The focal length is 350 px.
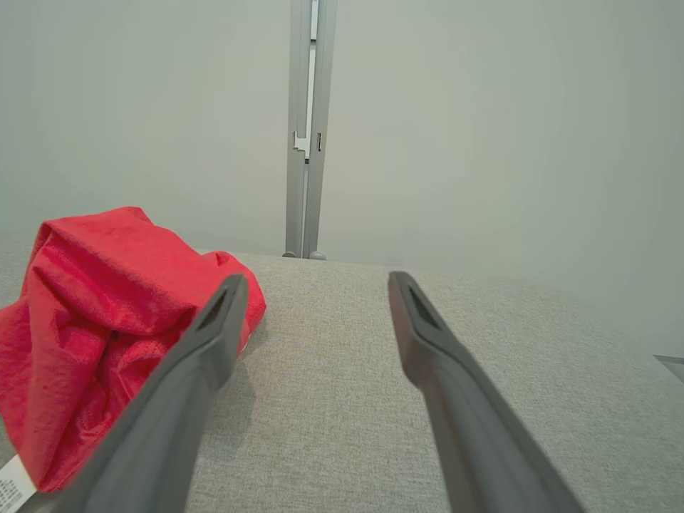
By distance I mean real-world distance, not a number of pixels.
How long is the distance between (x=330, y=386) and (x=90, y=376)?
0.550 ft

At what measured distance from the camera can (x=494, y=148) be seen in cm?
71.2

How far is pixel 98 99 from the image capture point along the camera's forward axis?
670mm

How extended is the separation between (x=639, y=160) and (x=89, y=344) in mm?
907

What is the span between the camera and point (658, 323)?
852 mm

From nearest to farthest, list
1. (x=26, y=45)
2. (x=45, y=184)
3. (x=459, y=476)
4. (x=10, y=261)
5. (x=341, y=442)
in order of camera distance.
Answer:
(x=459, y=476) < (x=341, y=442) < (x=10, y=261) < (x=26, y=45) < (x=45, y=184)

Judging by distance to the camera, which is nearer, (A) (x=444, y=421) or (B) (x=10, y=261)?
(A) (x=444, y=421)

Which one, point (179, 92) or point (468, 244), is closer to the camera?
point (179, 92)

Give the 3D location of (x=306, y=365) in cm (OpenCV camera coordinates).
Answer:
(-3.0, 9.2, 29.7)

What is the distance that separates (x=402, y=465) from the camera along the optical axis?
0.23 m

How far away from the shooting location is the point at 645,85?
2.147 ft

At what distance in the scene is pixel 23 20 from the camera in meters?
0.61

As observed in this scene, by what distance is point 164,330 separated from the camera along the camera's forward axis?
203 millimetres

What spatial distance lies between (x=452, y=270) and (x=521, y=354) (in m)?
0.48

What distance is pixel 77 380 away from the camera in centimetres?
18.1

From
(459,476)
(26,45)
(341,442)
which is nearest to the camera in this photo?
(459,476)

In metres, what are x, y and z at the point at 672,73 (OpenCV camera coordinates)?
(0.574, -0.318, 0.643)

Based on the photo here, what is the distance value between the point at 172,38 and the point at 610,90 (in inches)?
31.78

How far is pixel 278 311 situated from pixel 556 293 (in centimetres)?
39.3

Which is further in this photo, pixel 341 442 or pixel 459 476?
pixel 341 442

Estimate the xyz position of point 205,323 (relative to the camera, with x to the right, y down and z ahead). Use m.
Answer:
(-0.035, 0.017, 0.088)

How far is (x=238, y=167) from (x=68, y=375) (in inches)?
24.05

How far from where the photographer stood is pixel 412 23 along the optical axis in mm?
627
